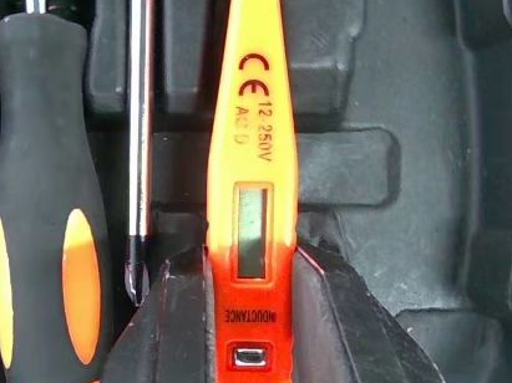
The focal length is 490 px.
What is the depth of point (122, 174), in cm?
10.8
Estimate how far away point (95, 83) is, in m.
0.101
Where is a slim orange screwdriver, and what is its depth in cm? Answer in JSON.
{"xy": [248, 183], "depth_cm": 9.1}
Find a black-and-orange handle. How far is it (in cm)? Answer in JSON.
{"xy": [45, 294], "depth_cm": 9.6}
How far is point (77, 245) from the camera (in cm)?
9.7
